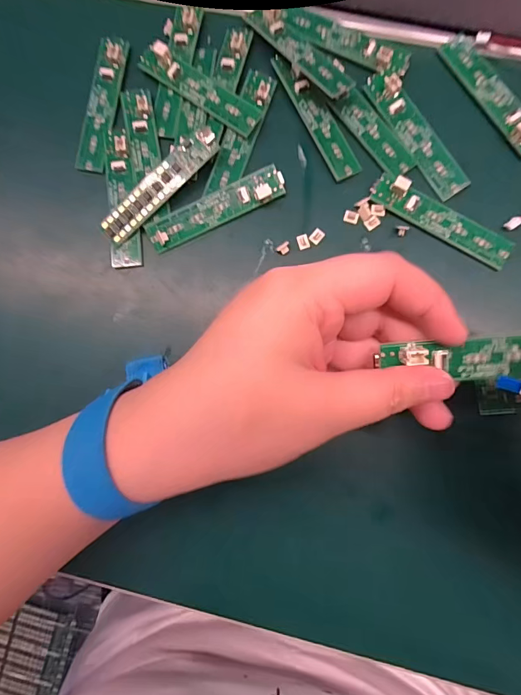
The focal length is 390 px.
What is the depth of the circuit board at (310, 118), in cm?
23.0
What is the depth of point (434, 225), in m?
0.215
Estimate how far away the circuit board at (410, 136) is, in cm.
22.4
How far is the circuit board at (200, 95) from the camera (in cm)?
23.1
